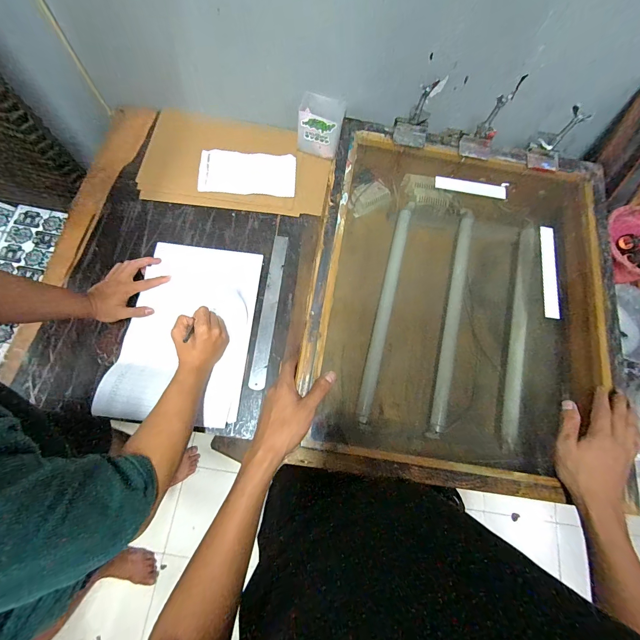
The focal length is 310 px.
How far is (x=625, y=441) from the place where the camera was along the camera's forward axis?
16.21 inches

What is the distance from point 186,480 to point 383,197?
1260 mm

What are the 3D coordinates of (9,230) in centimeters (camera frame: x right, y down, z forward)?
(-95.9, -27.6, 96.3)

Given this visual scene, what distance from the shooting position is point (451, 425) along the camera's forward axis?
0.582m

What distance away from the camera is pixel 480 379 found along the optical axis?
0.599 m

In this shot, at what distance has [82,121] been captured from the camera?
778 millimetres

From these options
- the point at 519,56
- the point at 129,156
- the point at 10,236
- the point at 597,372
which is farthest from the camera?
the point at 10,236

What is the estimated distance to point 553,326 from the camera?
22.66 inches

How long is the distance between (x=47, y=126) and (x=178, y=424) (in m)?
0.807

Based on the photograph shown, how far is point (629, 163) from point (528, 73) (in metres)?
0.287

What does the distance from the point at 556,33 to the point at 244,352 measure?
29.48 inches

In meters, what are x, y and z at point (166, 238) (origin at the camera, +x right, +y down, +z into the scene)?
(-0.326, -0.172, 0.661)

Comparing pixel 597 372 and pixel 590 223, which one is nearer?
pixel 597 372

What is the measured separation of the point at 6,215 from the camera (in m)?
0.974

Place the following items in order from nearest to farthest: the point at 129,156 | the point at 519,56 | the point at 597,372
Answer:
the point at 597,372
the point at 519,56
the point at 129,156

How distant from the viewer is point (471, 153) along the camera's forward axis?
0.586 metres

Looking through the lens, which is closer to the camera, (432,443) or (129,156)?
(432,443)

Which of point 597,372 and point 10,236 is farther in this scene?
point 10,236

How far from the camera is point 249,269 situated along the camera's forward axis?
0.648 meters

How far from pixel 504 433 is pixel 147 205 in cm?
83.9

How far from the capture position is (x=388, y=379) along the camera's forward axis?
1.942ft

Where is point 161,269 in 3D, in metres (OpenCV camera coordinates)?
(-0.320, -0.101, 0.631)

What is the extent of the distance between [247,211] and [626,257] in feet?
2.470
